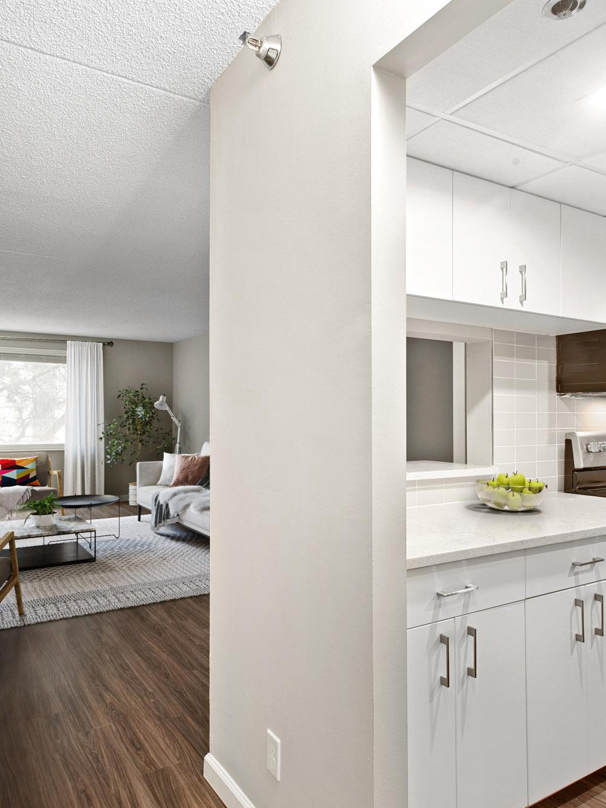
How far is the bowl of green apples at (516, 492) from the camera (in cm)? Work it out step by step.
Edge pixels: (476, 491), (545, 491)
Real size ≈ 27.6 cm
Size in pixels = 545 - 476 = 69 px
Focal length ≈ 590 px
Distance = focal length · real size / size in pixels = 590 · 27.6 / 69 = 236.0 cm
